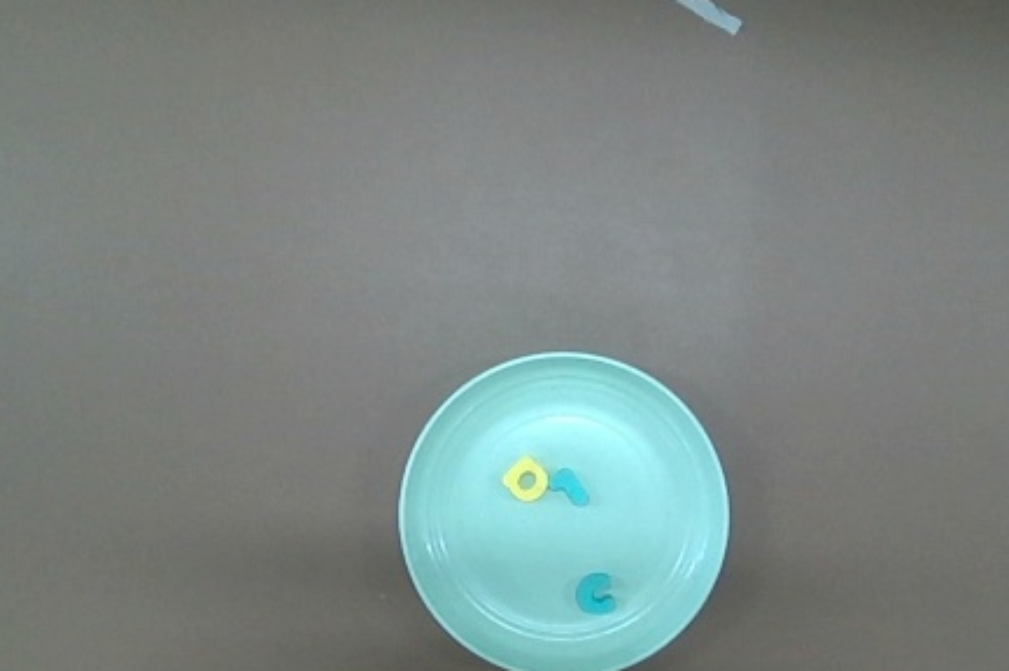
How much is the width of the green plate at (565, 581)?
196 mm
